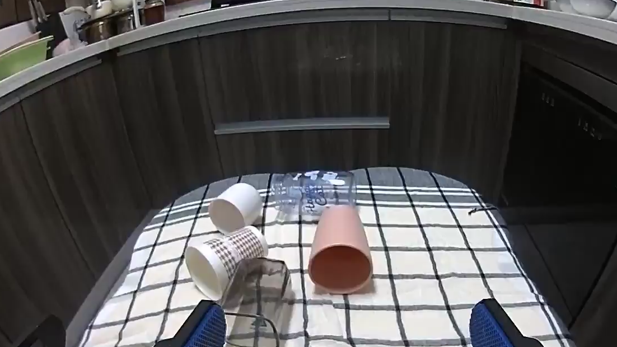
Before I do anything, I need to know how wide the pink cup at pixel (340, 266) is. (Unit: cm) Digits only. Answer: 6.5
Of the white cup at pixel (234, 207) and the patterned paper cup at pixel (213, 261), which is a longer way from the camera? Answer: white cup
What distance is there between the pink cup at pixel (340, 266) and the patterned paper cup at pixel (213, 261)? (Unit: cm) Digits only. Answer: 15.5
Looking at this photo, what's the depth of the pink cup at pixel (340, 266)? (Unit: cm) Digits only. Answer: 42.5
